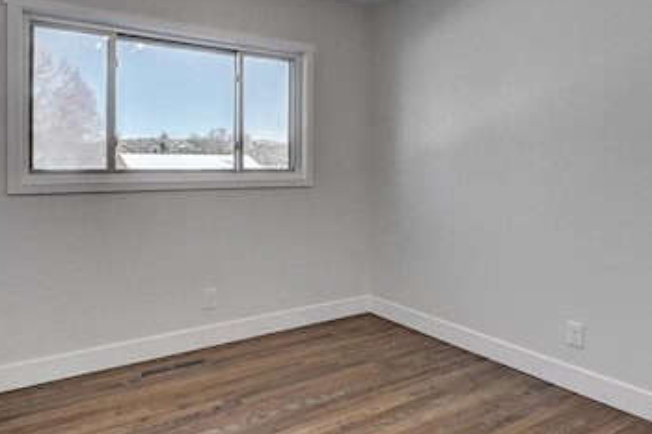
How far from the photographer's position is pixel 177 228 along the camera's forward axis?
3295 mm

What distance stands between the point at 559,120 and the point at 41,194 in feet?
9.61

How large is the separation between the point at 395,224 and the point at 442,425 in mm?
1738

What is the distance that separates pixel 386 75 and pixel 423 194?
3.31 ft

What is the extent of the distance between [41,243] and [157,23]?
1.46m

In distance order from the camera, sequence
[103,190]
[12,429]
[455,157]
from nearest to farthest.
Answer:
[12,429]
[103,190]
[455,157]

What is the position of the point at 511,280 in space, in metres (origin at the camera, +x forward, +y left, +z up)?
(3.25, -1.13, -0.37)

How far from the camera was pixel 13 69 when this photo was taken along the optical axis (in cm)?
261

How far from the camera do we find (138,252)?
10.3 feet

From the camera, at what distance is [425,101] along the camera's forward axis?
3700 mm

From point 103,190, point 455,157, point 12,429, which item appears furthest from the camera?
point 455,157

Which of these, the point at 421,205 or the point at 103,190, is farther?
the point at 421,205

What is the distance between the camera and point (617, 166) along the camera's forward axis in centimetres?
269

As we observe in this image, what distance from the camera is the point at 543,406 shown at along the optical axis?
9.16 feet

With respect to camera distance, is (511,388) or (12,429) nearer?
(12,429)

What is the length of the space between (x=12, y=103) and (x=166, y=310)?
1.52 meters

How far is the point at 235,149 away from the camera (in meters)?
3.63

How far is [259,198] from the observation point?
143 inches

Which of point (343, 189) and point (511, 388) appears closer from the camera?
point (511, 388)

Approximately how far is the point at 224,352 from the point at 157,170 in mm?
1255

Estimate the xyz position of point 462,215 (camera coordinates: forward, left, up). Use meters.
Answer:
(3.51, -0.91, 0.03)

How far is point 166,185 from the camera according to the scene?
3.21m

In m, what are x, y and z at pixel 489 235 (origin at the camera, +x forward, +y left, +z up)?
(3.36, -1.03, -0.10)
